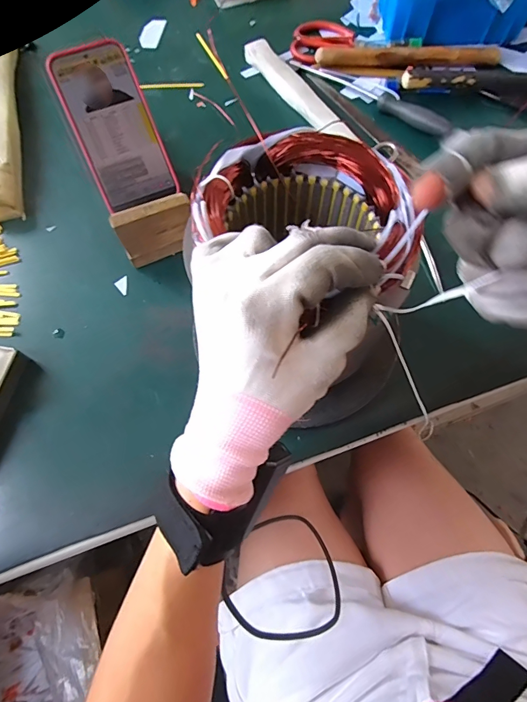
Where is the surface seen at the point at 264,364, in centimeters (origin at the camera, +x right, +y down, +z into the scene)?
(0.1, 0.6, 18.6)

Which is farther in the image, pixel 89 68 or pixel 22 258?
pixel 22 258

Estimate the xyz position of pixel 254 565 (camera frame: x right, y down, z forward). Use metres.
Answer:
(-0.012, 0.265, 0.480)

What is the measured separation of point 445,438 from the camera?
1077 mm

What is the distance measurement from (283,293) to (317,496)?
0.433 meters

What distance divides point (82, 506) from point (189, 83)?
1.795 feet

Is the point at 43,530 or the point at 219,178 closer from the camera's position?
the point at 219,178

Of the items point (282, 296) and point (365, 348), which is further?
point (365, 348)

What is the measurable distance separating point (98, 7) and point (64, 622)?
0.935 m

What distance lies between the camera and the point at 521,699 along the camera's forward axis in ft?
1.154

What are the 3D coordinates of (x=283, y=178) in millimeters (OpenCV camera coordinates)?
(14, -126, 285)

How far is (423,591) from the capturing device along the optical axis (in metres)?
0.446

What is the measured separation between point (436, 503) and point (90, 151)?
593 mm

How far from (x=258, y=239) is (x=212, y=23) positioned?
579 mm

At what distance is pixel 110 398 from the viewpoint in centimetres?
39.2

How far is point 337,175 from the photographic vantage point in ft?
0.908

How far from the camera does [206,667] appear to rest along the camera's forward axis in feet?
0.734

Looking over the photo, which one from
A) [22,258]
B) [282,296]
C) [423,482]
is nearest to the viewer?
[282,296]

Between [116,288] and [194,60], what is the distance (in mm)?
381

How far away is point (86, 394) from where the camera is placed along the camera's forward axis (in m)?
0.389

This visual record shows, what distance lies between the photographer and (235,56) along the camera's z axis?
0.554 metres

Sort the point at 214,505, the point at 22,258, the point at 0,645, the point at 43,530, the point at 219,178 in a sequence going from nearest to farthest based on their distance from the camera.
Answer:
1. the point at 214,505
2. the point at 219,178
3. the point at 43,530
4. the point at 22,258
5. the point at 0,645

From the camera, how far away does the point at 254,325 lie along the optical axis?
178mm
